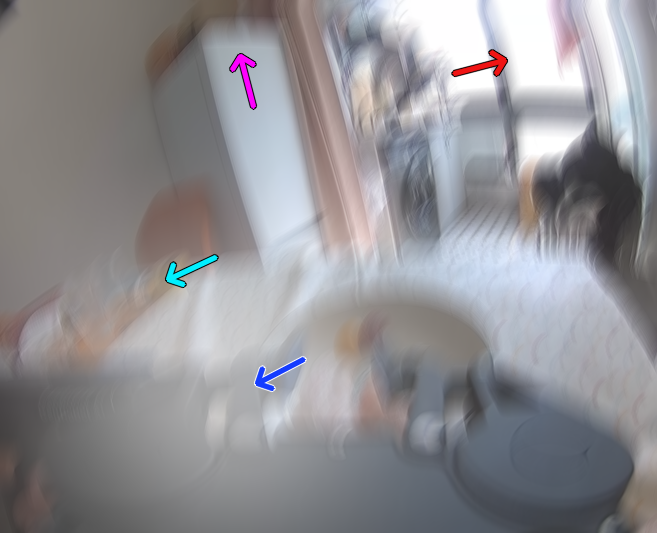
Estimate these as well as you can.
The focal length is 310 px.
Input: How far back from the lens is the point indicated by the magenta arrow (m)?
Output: 0.840 m.
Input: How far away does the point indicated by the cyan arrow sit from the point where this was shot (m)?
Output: 0.523 m.
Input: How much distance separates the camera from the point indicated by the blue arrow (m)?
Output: 0.078 m.
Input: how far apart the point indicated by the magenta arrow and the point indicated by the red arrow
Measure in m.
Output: 2.127 m.
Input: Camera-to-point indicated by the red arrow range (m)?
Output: 1.743 m.
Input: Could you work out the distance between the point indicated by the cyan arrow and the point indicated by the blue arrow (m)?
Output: 0.536 m.
